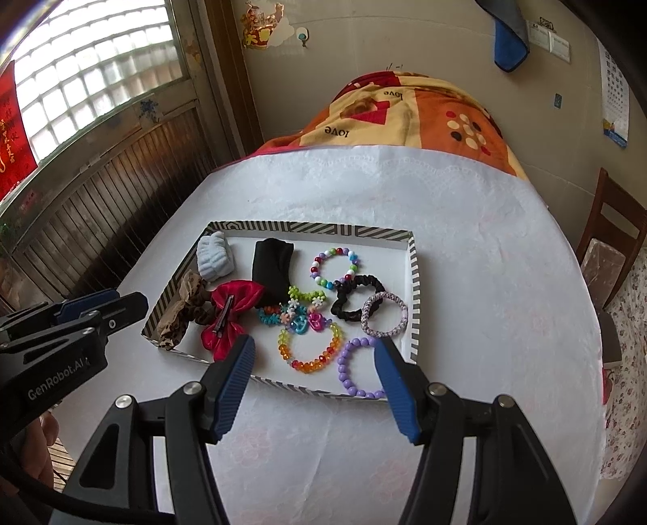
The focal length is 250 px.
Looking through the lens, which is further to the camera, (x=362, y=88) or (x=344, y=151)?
(x=362, y=88)

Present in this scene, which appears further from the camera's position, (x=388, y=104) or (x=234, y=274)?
(x=388, y=104)

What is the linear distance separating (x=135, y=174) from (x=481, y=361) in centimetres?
74.9

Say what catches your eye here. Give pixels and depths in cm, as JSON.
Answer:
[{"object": "red bow clip", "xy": [229, 313], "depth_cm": 27.8}, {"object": "striped-rim white tray", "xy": [417, 282], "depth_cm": 27.2}]

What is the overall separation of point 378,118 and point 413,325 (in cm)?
45.8

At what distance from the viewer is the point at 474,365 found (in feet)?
0.746

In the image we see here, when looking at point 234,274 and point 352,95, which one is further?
point 352,95

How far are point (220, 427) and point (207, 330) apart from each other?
23.0 centimetres

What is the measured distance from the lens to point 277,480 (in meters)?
0.182

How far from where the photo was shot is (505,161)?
15.59 inches

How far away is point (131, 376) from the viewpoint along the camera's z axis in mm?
264

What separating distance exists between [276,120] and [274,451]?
0.929 m

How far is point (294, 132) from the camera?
783mm

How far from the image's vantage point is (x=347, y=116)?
0.495 meters

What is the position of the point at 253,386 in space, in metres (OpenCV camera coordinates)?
(-0.065, 0.122, 0.251)

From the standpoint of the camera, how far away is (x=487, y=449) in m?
0.051

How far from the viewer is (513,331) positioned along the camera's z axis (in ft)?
0.790

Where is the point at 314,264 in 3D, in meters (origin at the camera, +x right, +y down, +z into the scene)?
(0.003, -0.016, 0.343)
